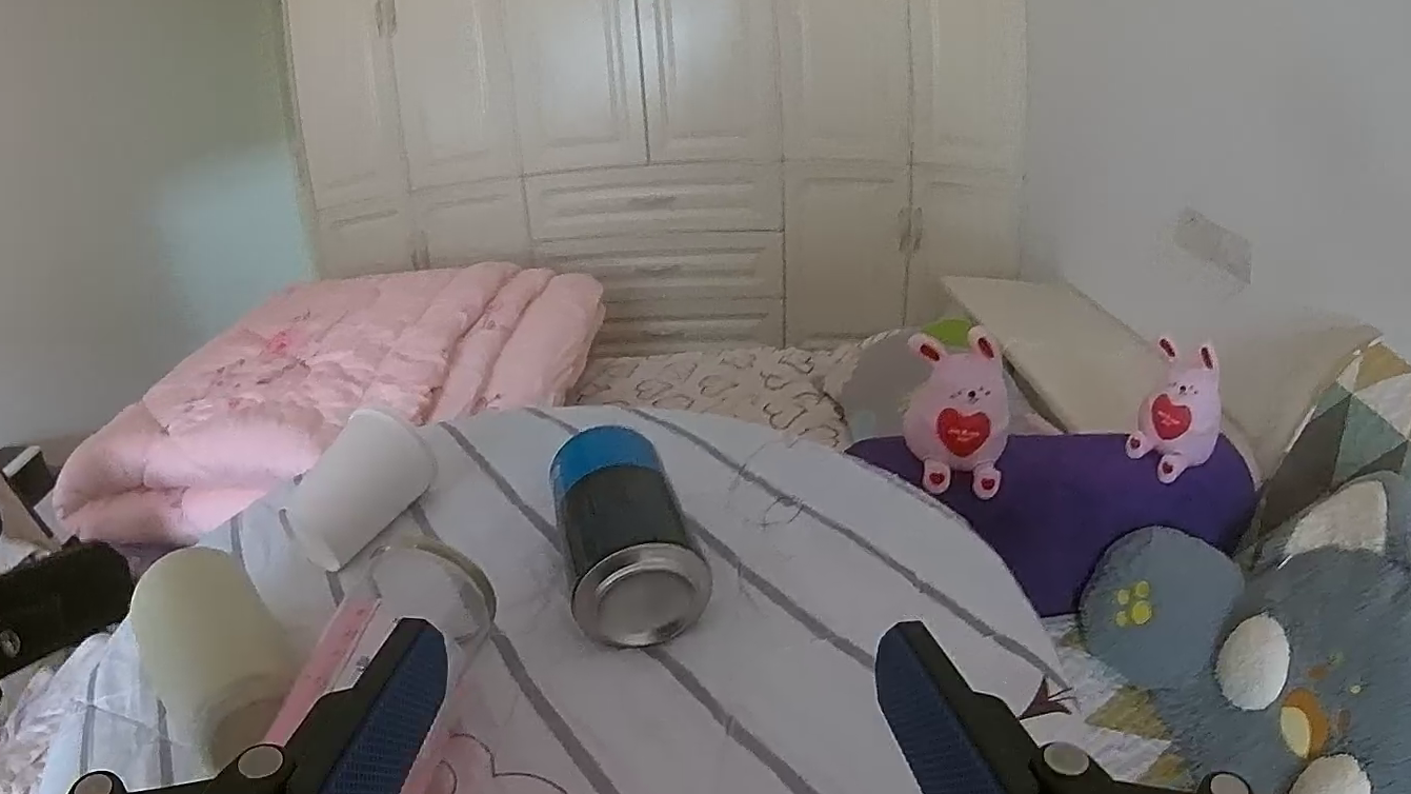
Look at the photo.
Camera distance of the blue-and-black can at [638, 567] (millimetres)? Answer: 274
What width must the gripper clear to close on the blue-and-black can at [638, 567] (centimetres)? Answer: 5.7
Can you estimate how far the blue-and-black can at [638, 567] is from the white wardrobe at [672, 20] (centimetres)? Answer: 185.0
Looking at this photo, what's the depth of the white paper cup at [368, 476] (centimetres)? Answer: 36.4
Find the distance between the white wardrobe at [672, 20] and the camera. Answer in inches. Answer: 61.8
